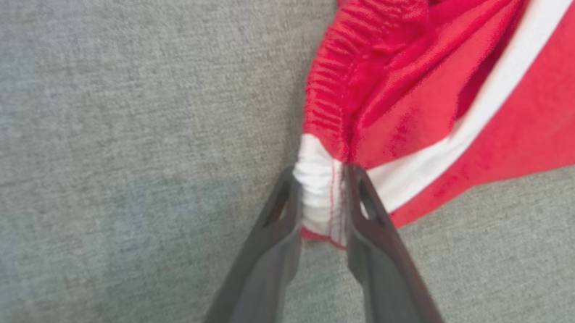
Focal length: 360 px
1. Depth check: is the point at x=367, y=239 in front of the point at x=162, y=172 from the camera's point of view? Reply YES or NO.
YES
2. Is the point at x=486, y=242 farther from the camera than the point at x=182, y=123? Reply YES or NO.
YES
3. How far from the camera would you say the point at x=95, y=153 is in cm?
Approx. 10.3 cm
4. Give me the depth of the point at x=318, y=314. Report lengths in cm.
Approx. 11.5 cm
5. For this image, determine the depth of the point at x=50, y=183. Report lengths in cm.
Approx. 10.0 cm
